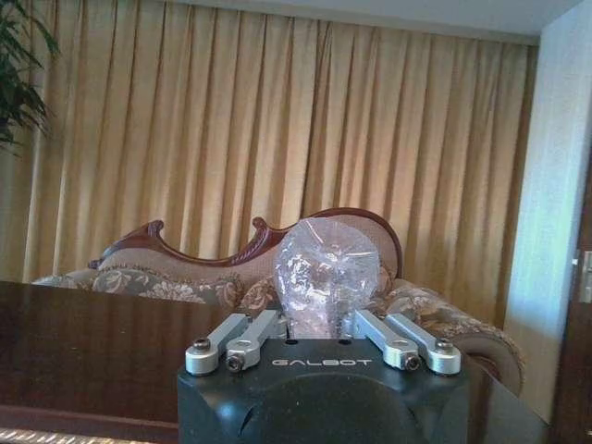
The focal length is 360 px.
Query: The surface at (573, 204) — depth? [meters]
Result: 1.73 meters
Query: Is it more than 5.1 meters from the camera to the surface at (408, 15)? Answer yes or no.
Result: No
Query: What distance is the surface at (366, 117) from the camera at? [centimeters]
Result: 255 centimeters
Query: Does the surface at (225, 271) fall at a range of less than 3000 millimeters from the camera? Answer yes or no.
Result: Yes
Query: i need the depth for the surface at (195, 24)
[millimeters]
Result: 2470 millimeters
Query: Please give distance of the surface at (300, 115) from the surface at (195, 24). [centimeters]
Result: 95 centimeters
